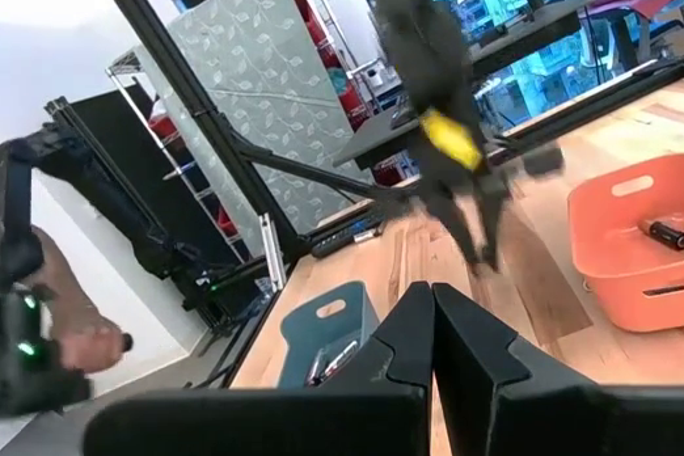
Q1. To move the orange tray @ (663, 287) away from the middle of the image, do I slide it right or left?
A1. Right

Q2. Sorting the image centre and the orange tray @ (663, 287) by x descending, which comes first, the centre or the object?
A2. The object

